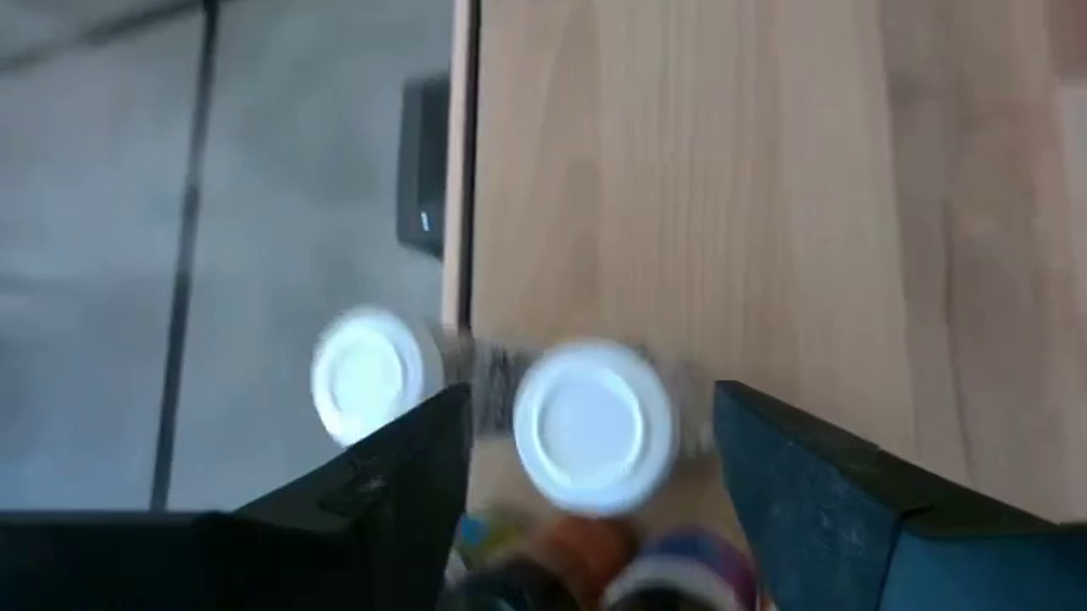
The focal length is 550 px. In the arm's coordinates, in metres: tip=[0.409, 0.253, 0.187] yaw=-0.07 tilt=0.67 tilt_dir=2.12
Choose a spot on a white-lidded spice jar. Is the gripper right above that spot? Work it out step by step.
White-lidded spice jar: at (586, 425)
Going straight down, the gripper lands at: (645, 406)
Gap right in the picture ≈ -0.017 m
Gap up in the picture ≈ -0.004 m
Picture right, in the arm's axes = (cos(yaw), sin(yaw)) = (cos(-0.07), sin(-0.07)) = (0.998, -0.070)
Picture up, in the arm's axes = (-sin(yaw), cos(yaw)) = (0.070, 0.998)
Move = gap right × picture right + gap up × picture up = -0.017 × (0.998, -0.070) + (-0.004) × (0.070, 0.998) = (-0.017, -0.003) m
New position = tip + move = (0.409, 0.253) + (-0.017, -0.003) = (0.392, 0.250) m
Distance to move = √((-0.017)² + (-0.003)²) = 0.017 m
Lined up (within 0.02 m)? 0.017 < 0.02, so yes
